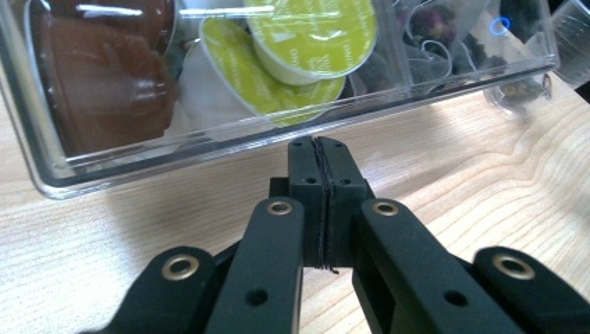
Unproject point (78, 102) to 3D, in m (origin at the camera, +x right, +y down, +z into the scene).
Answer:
(-0.058, -0.017, 0.080)

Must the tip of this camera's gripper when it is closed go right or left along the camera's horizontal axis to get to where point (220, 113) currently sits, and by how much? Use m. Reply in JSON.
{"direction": "left", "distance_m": 0.031}

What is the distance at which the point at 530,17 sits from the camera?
19.0 centimetres

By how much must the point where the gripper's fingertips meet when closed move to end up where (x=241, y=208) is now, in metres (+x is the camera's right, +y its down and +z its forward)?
(-0.034, 0.027, 0.058)

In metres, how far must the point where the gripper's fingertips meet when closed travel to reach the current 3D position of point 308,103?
0.021

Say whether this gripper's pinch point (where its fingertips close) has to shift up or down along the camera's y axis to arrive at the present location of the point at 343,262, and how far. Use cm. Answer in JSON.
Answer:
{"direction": "down", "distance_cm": 3.2}

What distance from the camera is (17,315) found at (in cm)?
11.9

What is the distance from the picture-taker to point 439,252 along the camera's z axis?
60 mm

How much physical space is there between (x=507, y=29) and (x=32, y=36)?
0.247 metres

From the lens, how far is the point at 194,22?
12.4 centimetres

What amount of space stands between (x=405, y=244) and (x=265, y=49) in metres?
0.080

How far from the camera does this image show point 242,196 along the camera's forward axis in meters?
0.170

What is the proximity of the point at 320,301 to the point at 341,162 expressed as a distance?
8.7 cm

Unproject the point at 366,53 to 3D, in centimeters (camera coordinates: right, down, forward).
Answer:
(2.8, -4.5, 11.9)

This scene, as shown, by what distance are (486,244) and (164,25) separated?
223mm

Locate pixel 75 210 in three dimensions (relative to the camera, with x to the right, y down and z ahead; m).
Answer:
(-0.105, 0.021, 0.143)

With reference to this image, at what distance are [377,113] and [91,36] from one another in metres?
0.101

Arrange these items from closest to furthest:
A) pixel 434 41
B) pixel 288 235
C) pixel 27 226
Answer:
pixel 288 235 < pixel 27 226 < pixel 434 41

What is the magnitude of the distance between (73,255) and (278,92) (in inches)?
4.59

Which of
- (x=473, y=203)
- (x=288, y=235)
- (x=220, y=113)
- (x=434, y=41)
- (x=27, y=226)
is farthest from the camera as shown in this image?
(x=473, y=203)

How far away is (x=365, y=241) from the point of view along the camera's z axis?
7.2 cm

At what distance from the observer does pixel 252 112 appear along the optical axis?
0.104m

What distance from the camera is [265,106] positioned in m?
0.107

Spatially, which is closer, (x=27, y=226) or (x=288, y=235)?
(x=288, y=235)

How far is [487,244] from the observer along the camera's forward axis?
200 millimetres

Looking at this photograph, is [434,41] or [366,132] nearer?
[434,41]

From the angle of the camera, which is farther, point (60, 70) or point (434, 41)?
point (434, 41)
